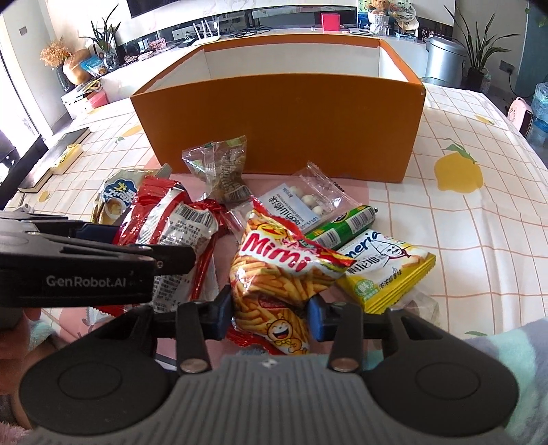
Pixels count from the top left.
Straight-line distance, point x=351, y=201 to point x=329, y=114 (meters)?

0.082 m

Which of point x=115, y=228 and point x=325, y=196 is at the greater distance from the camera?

point x=325, y=196

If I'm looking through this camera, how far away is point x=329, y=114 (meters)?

0.206 m

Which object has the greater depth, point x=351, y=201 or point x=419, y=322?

point x=351, y=201

